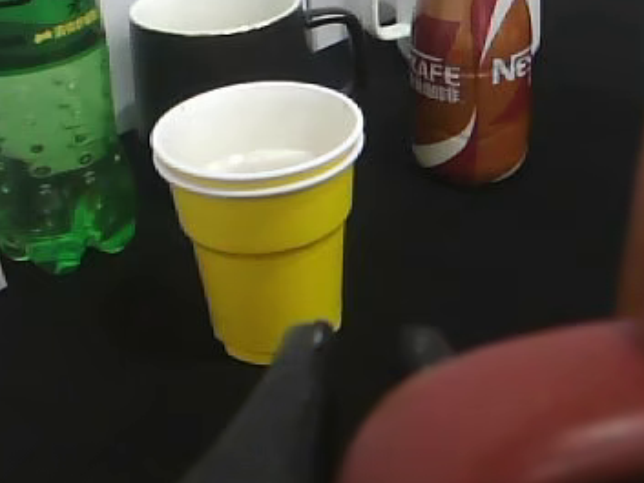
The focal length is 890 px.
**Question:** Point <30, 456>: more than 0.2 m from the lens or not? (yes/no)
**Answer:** Yes

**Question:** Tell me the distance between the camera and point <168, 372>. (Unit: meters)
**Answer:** The distance from the camera to point <168, 372> comes out to 0.330 m.

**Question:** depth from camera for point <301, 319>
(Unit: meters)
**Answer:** The camera sees point <301, 319> at a depth of 0.320 m.

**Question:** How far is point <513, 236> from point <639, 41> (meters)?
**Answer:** The distance separating point <513, 236> and point <639, 41> is roughly 0.249 m.

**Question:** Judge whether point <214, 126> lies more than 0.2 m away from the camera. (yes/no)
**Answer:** Yes

